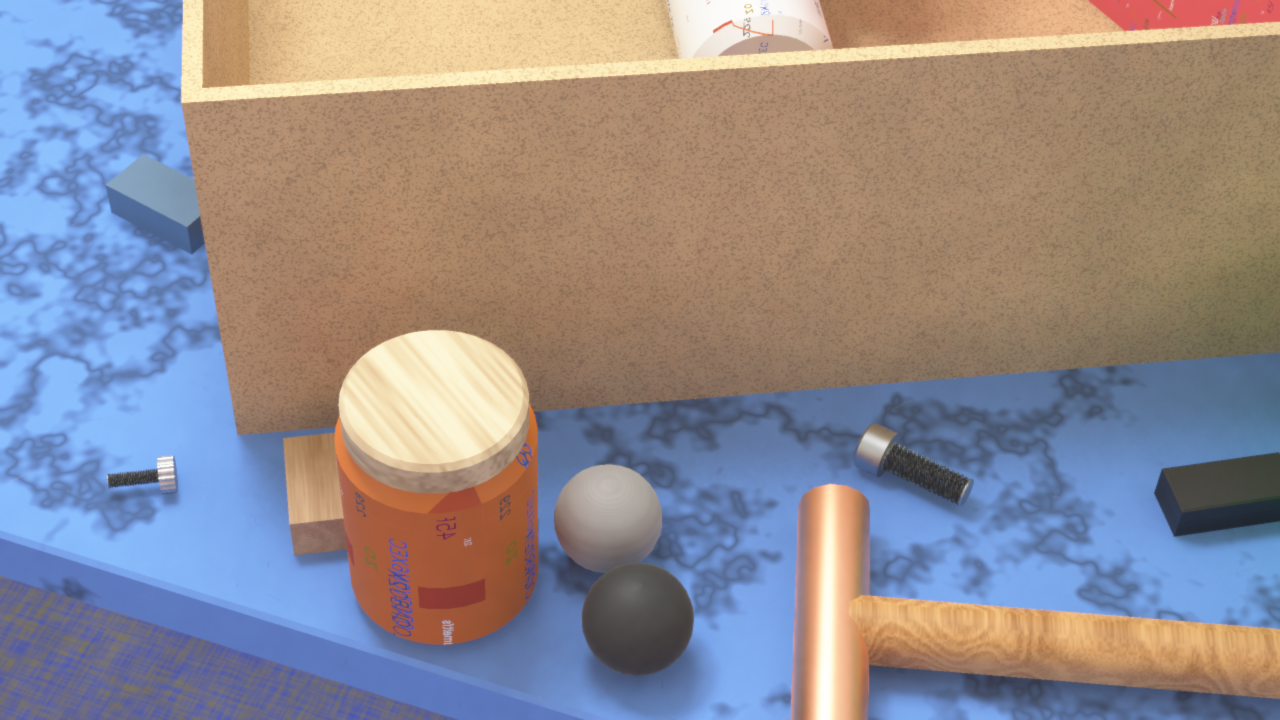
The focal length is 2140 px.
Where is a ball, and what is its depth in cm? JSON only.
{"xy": [637, 619], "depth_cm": 73.7}
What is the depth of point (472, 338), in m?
0.735
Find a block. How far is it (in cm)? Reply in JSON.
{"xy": [1220, 494], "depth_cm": 80.8}
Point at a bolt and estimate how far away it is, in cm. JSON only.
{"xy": [908, 465], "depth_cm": 81.8}
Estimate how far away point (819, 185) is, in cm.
77.6
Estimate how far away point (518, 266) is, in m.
0.787
